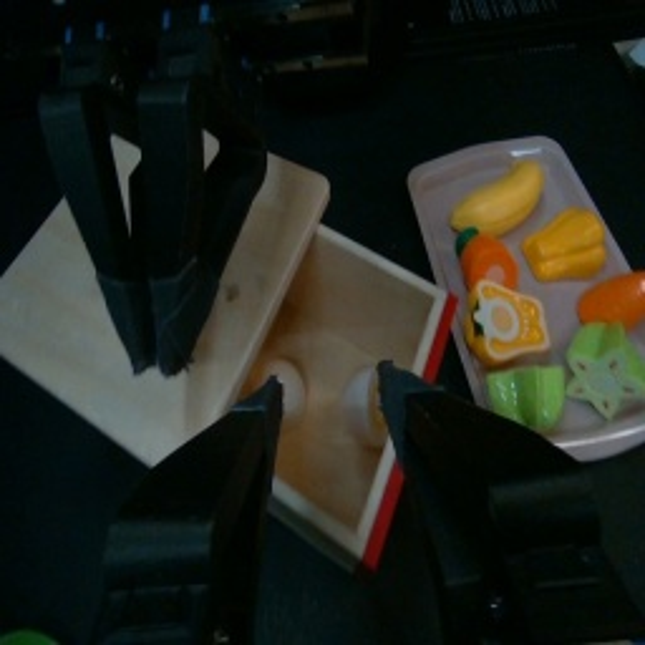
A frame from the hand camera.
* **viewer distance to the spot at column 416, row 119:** 44.1 cm.
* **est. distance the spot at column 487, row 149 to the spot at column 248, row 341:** 32.2 cm.
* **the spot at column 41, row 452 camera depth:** 30.6 cm.
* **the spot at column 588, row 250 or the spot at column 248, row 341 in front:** The spot at column 248, row 341.
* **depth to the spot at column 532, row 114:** 43.4 cm.
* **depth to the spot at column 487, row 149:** 40.3 cm.
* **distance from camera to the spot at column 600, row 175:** 39.7 cm.
